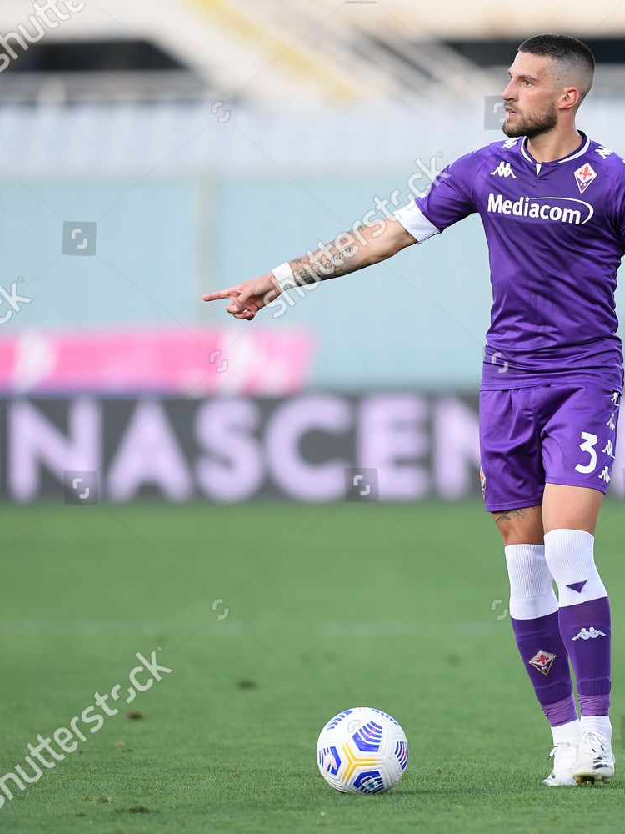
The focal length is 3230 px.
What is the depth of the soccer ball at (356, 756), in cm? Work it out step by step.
Edges: (316, 750), (409, 750)
Physical size ≈ 28.8 cm
Size in the image = 409 - 316 = 93 px
Distance from the camera = focal length * physical size / size in the image = 3230 * 28.8 / 93 = 1000.3 cm
